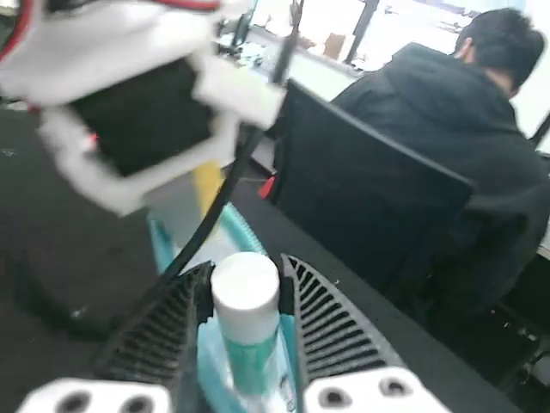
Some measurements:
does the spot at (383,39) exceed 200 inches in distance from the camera no
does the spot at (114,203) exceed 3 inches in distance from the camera yes
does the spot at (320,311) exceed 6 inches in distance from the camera no
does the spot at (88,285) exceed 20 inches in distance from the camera no
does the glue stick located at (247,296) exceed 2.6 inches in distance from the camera yes
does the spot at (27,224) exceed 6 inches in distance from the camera yes
